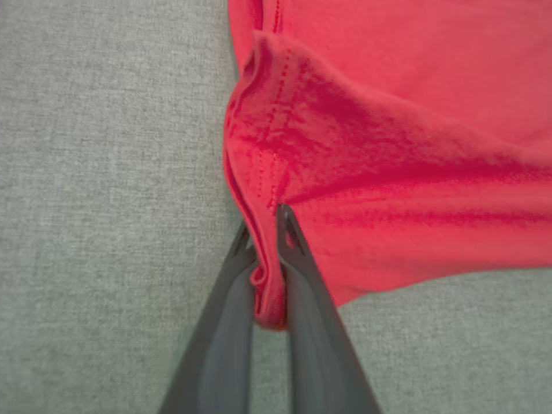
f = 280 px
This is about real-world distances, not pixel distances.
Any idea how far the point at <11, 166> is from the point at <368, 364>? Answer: 15.0 centimetres.
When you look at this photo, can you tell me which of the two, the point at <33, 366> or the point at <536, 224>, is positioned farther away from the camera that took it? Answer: The point at <536, 224>.
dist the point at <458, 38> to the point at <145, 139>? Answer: 18.7 centimetres.
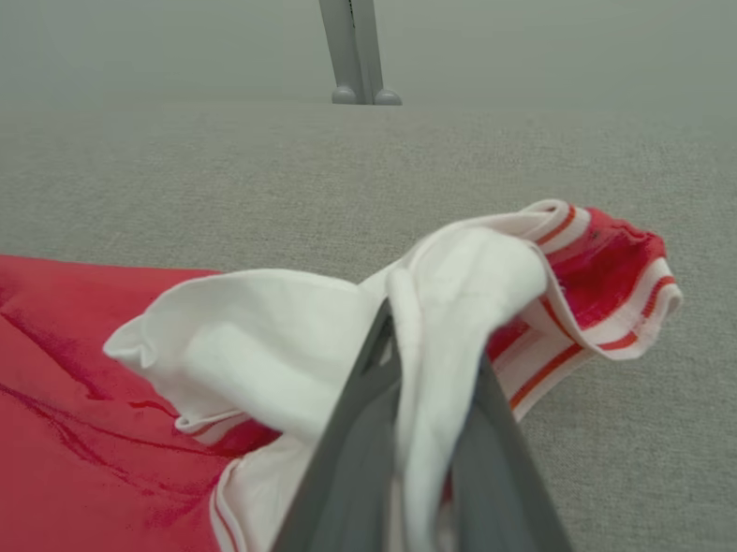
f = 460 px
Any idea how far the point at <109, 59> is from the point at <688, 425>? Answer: 91.0 centimetres.
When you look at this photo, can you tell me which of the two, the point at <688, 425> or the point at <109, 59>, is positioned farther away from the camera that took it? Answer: The point at <109, 59>.
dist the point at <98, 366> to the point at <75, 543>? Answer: 7.2 centimetres.
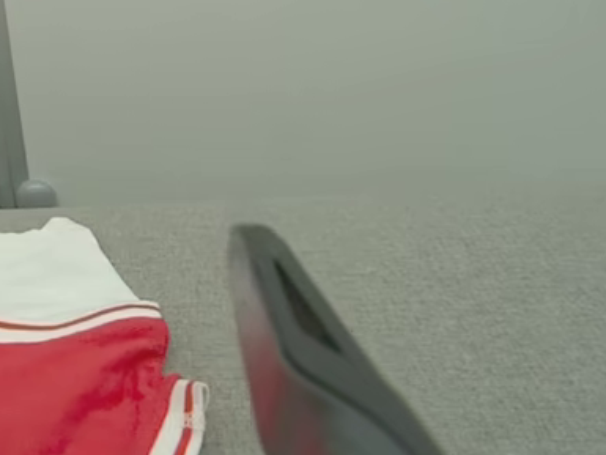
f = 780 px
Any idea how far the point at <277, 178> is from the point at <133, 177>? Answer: 13.6 centimetres.
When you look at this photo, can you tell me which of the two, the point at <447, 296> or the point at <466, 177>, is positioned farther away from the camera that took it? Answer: The point at <466, 177>.
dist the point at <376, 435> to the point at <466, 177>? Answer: 71.5 centimetres.
